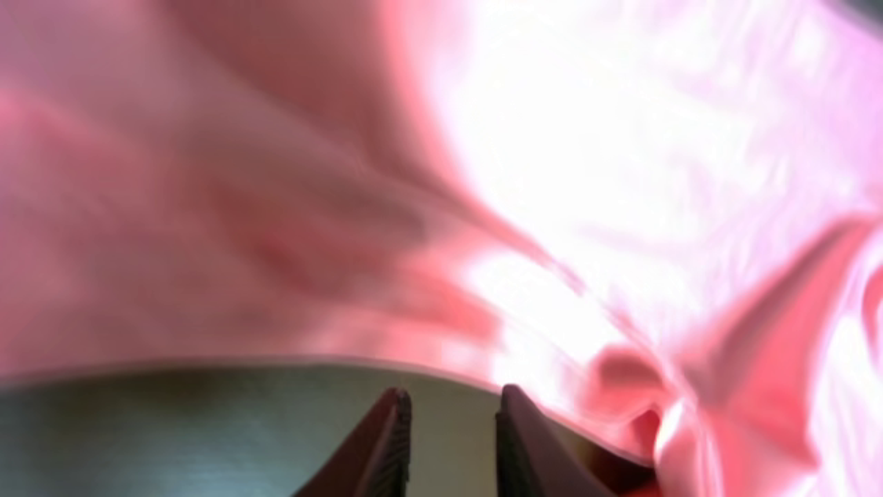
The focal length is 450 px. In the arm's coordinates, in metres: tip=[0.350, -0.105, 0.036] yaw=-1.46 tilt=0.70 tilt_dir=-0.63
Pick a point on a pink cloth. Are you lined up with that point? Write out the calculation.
Pink cloth: pixel (534, 193)
Going straight down, the gripper lands at: (364, 364)
Gap right in the image ≈ 0.067 m
Gap up in the image ≈ 0.058 m
Image right, in the arm's axes = (cos(yaw), sin(yaw)) = (cos(-1.46), sin(-1.46)) = (0.111, -0.994)
Image up, in the arm's axes = (-sin(yaw), cos(yaw)) = (0.994, 0.111)
Move = gap right · image right + gap up · image up = 0.067 · (0.111, -0.994) + 0.058 · (0.994, 0.111) = (0.065, -0.060) m
Target = tip + move = (0.350, -0.105) + (0.065, -0.060) = (0.415, -0.165) m
Distance to move = √(0.065² + (-0.060)²) = 0.088 m
Lined up (within 0.02 m)? 0.088 ≥ 0.02, so no
